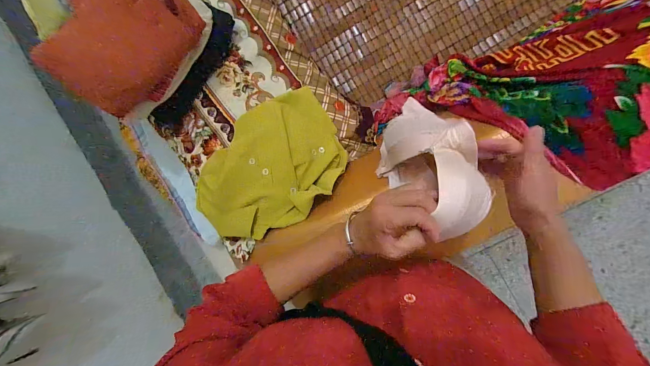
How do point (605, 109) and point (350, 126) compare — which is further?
point (350, 126)

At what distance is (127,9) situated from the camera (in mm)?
477

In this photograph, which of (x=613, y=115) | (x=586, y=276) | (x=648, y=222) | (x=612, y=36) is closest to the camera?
(x=586, y=276)

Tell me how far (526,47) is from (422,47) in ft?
0.733

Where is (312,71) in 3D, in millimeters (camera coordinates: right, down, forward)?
(-30, -261, 649)

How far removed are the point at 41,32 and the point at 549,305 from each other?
137.4 centimetres

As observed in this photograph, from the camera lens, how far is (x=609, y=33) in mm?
459

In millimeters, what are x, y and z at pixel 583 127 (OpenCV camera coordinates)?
(383, -82, 410)

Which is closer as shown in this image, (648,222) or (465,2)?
(465,2)

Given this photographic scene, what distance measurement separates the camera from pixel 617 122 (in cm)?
39.9

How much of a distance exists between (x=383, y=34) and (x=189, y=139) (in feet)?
1.767

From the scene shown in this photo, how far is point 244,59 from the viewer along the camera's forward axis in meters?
0.617

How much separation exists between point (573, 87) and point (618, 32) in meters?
0.168

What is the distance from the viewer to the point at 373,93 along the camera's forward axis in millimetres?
725

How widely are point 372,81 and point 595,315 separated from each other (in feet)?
2.016

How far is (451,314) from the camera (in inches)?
12.79

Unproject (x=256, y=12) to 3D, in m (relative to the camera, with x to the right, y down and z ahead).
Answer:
(-0.156, -0.384, 0.625)

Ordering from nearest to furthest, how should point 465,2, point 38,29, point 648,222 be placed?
1. point 465,2
2. point 38,29
3. point 648,222

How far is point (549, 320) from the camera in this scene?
1.047ft

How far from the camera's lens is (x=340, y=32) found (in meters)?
0.720

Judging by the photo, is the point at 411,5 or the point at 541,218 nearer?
the point at 541,218

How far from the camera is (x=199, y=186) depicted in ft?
1.837

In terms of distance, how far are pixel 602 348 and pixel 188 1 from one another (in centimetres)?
75.1
